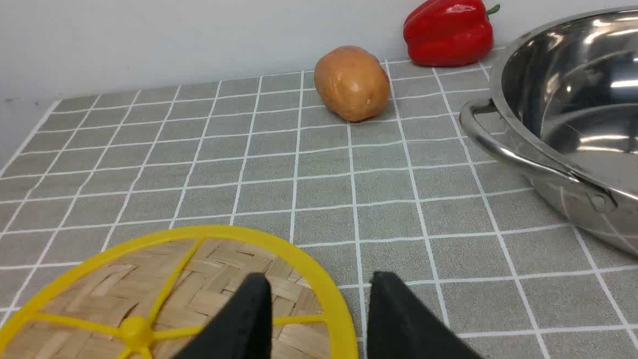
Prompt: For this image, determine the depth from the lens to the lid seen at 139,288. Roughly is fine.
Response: Estimated at 30 centimetres.

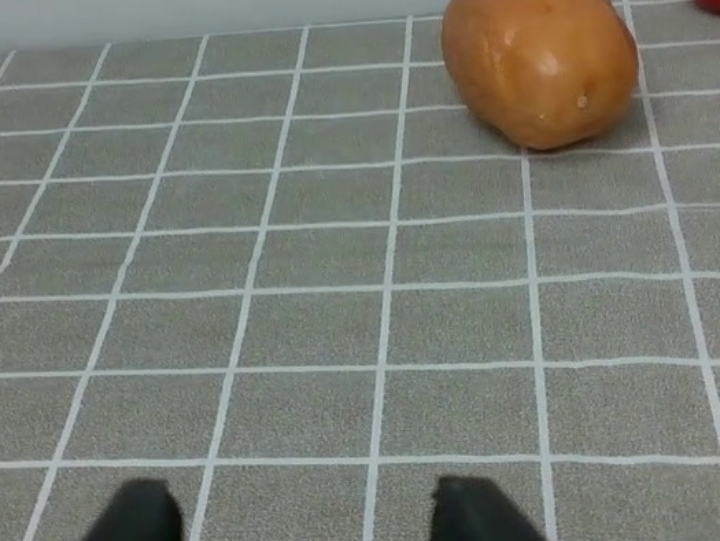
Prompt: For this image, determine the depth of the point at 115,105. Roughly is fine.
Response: Estimated at 51 centimetres.

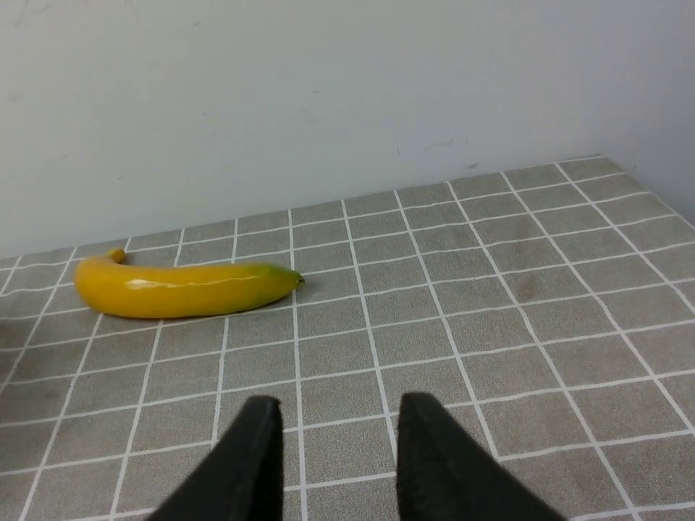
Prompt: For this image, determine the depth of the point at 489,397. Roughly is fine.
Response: Estimated at 36 centimetres.

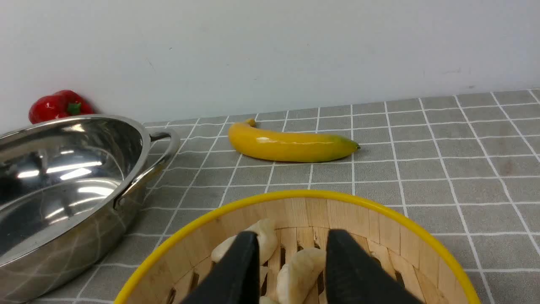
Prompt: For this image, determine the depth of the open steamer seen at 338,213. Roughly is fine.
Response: Estimated at 33 centimetres.

